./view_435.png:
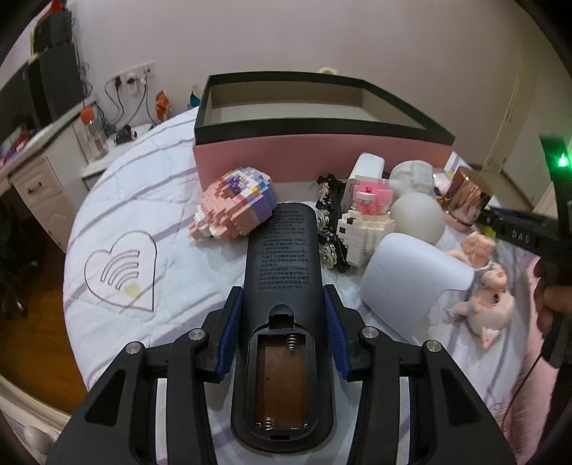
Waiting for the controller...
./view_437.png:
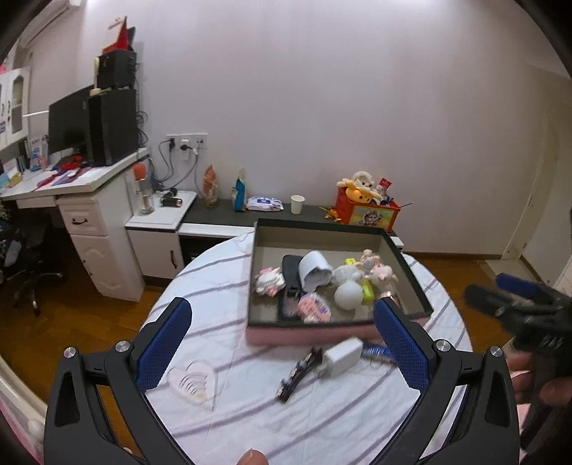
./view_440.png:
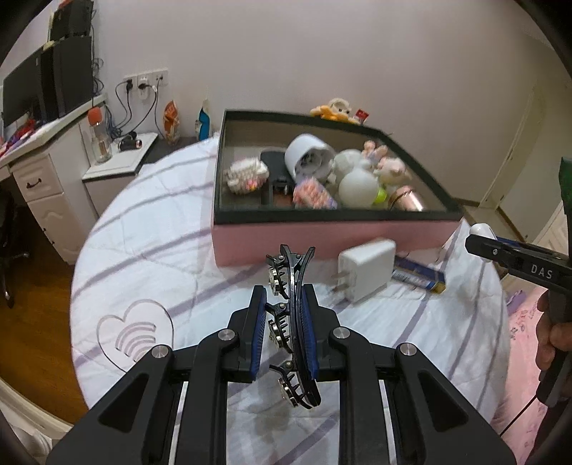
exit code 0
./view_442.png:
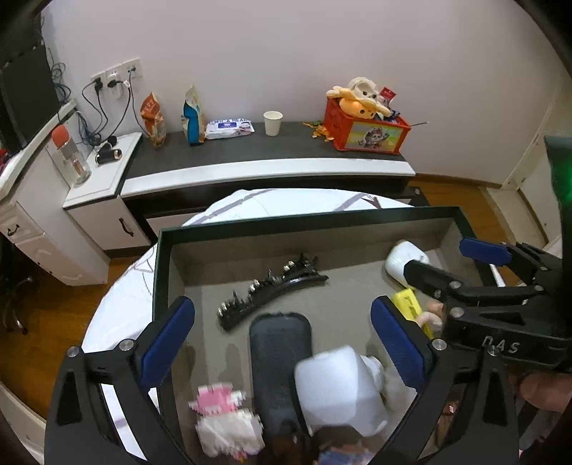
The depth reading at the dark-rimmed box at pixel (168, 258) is 5.4 inches.
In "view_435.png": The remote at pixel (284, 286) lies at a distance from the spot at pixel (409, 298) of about 2.5 inches.
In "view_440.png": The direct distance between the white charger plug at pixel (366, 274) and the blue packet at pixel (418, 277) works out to 2.9 inches.
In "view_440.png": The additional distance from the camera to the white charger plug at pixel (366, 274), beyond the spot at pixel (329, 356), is 3.7 inches.
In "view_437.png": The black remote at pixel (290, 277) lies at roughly 14.2 inches from the camera.
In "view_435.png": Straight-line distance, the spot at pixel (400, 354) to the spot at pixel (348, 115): 13.6 inches.
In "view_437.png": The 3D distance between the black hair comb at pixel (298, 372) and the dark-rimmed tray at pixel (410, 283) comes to 9.8 inches.
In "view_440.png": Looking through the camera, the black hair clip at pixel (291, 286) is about 4.5 inches away.
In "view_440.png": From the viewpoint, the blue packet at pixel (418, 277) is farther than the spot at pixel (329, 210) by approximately 1.1 inches.
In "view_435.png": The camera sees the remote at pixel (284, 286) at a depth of 4.4 inches.
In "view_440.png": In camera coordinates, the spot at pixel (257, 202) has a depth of 8.9 inches.
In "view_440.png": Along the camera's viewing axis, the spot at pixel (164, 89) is 31.8 inches out.
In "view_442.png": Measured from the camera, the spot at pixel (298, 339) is 5.7 inches away.
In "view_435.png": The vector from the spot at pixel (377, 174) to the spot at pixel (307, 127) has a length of 2.5 inches.
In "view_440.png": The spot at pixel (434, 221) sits 7.6 inches from the camera.
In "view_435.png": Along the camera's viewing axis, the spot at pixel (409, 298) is 3.6 inches out.
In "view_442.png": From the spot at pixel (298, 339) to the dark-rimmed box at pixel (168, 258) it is 4.2 inches.
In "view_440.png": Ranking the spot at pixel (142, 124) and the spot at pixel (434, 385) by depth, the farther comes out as the spot at pixel (142, 124).
